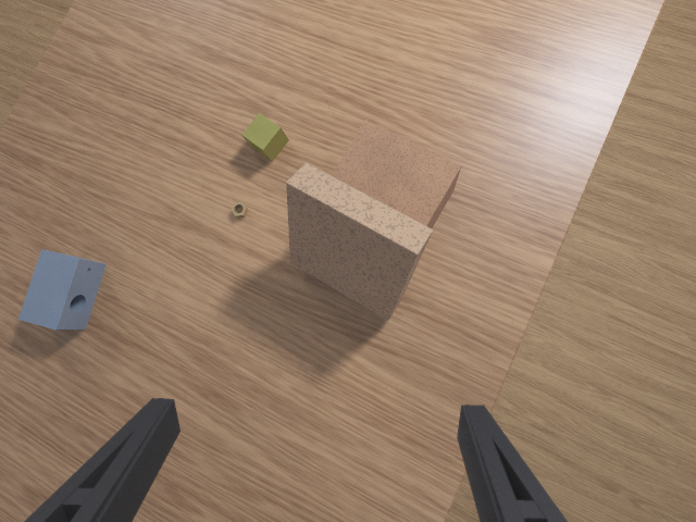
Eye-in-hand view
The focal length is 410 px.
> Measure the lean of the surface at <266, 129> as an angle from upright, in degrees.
90
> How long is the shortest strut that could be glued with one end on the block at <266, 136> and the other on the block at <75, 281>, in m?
0.226
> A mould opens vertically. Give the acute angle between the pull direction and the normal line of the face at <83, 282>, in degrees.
90
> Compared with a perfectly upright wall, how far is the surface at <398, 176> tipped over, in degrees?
90
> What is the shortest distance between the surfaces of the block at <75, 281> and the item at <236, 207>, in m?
0.171
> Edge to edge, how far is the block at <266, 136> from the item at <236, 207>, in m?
0.059
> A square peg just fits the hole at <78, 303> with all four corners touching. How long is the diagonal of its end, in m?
0.021
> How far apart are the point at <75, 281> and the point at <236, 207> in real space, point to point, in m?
0.195
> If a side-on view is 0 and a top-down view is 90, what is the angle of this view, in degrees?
77
